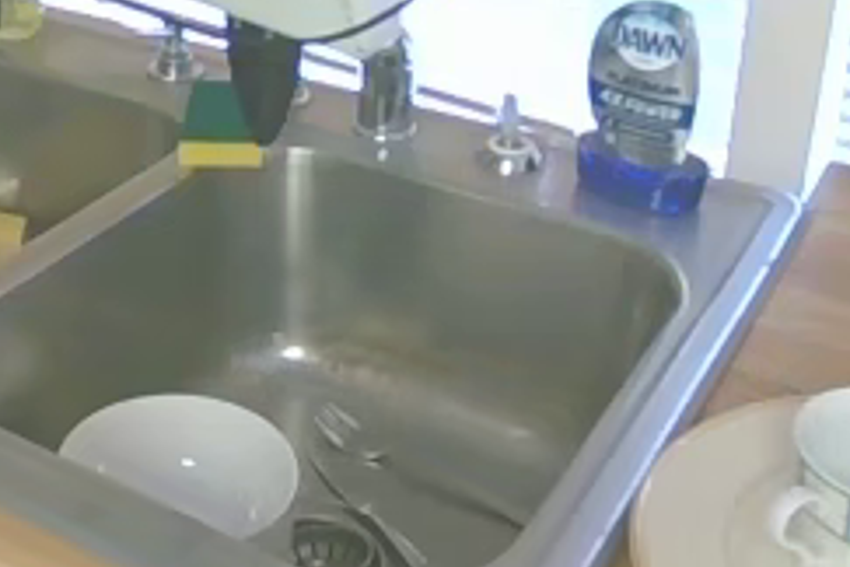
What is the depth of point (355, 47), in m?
0.816
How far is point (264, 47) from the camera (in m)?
0.888
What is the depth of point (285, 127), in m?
0.933
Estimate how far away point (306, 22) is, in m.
0.839
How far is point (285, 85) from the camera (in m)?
0.907
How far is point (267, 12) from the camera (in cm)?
86.0
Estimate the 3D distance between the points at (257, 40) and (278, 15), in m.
0.040
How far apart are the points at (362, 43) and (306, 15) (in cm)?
4.4
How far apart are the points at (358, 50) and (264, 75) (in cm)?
9.9
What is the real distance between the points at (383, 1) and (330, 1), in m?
0.031
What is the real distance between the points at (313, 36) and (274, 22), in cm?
3.2
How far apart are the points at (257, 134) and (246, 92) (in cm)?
3.1
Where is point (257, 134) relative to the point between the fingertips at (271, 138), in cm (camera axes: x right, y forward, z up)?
-1.0, -1.0, 0.2
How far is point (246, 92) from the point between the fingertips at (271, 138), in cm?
4.0
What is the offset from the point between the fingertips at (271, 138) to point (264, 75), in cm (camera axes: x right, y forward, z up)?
-0.6, -4.1, 4.2
